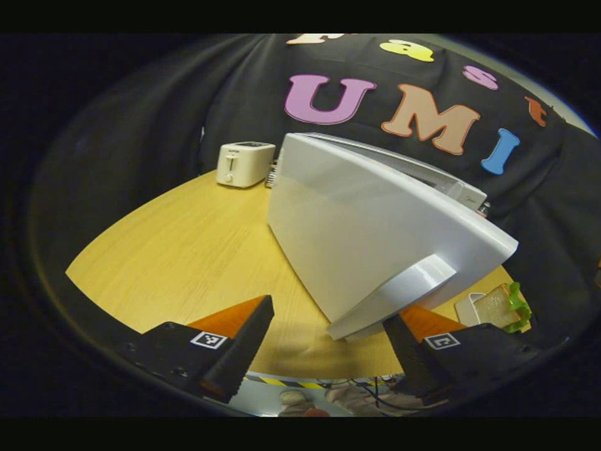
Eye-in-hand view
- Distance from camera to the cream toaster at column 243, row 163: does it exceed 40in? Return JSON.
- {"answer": false}
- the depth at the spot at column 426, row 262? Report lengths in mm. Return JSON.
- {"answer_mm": 94}
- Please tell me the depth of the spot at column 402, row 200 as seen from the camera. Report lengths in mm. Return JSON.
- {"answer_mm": 116}
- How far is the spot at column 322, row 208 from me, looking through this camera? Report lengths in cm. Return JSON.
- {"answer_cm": 20.8}
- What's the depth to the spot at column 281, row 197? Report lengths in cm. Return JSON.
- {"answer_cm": 31.6}
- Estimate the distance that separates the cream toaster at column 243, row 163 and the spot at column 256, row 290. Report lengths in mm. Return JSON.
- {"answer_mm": 407}
